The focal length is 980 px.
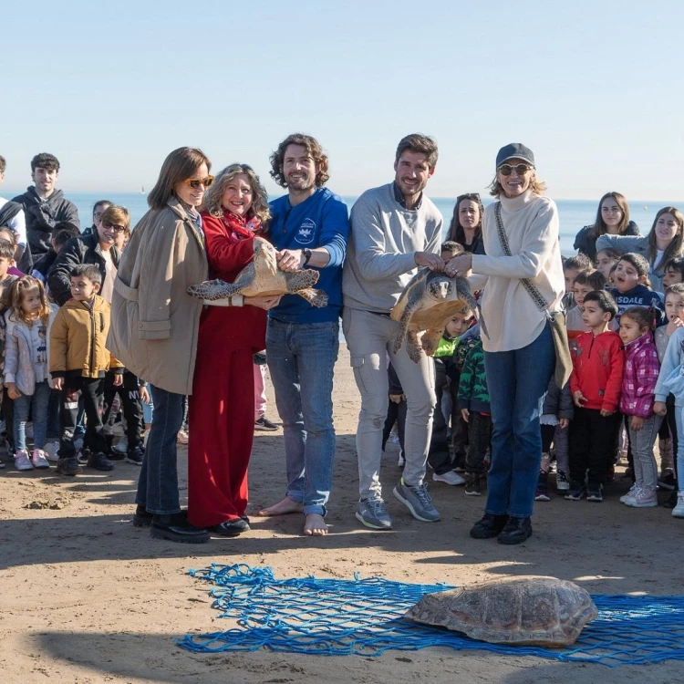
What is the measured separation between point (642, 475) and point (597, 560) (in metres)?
1.49

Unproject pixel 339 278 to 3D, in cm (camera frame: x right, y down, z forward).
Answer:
(-1, -38, 585)

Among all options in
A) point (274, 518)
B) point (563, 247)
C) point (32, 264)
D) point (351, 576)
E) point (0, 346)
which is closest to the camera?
point (351, 576)

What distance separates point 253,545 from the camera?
554 centimetres

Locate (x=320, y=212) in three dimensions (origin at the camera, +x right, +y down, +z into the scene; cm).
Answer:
(-13, -76, 575)

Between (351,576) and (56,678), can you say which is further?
(351,576)

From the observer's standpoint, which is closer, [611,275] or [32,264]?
[611,275]

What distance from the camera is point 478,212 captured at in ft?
27.8

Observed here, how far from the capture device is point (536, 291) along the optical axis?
5664 mm

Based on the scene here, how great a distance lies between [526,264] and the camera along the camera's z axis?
554 cm

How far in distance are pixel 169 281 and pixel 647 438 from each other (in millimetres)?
3499

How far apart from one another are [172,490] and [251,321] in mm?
1064

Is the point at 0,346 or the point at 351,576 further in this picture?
the point at 0,346

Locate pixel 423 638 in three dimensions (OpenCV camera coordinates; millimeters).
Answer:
(348, 1265, 4191)

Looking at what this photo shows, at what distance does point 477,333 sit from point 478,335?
0.06m

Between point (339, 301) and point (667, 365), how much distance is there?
7.81 ft

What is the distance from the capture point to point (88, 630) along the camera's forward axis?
420 cm

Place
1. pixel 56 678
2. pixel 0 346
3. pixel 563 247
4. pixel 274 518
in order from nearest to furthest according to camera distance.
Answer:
pixel 56 678, pixel 274 518, pixel 0 346, pixel 563 247

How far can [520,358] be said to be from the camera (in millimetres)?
5695

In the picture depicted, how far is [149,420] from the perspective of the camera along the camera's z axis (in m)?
7.61

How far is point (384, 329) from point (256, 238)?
1003 millimetres

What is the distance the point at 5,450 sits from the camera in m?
7.75

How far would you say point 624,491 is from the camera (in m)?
7.15
